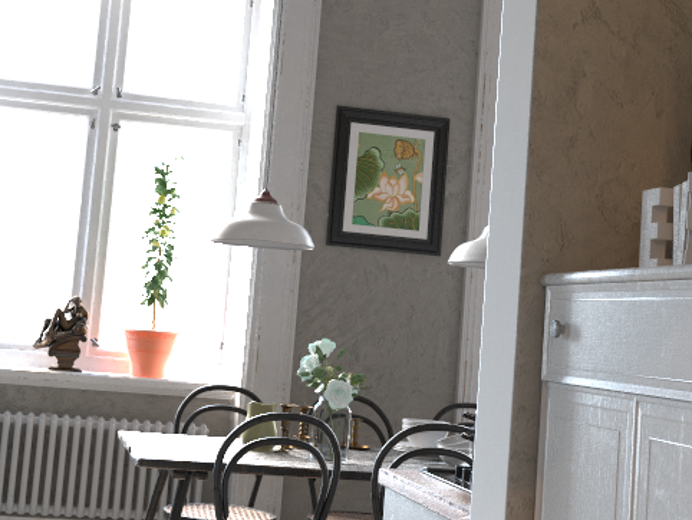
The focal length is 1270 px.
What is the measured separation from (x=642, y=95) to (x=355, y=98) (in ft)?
11.3

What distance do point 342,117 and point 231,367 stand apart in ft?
4.02

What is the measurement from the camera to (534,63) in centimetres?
218

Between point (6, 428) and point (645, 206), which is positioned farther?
point (6, 428)

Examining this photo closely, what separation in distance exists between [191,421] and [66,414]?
62cm

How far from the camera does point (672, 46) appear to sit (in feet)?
7.36

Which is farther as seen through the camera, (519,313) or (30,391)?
(30,391)

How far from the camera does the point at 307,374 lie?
4.43 metres

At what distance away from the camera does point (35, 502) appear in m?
5.33

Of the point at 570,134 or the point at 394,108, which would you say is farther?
the point at 394,108

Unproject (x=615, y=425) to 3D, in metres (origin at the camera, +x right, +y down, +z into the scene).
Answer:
(0.39, 0.24, 1.88)

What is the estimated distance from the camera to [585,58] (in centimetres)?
220

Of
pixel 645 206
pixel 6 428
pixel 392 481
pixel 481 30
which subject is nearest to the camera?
pixel 645 206

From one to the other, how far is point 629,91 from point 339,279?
3.40 meters

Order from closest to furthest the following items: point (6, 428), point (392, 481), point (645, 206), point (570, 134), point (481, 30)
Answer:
point (645, 206), point (570, 134), point (392, 481), point (6, 428), point (481, 30)

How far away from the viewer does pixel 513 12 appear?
90.5 inches

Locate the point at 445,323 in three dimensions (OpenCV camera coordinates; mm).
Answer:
(438, 279, 5664)

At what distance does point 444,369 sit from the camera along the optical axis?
5654 mm

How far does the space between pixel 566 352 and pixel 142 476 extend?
145 inches

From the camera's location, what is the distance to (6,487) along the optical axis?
17.7ft

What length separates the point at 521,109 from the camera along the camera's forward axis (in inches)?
87.3

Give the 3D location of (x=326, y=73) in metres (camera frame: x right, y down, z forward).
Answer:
(-0.09, -0.82, 5.58)

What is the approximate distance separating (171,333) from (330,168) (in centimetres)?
100
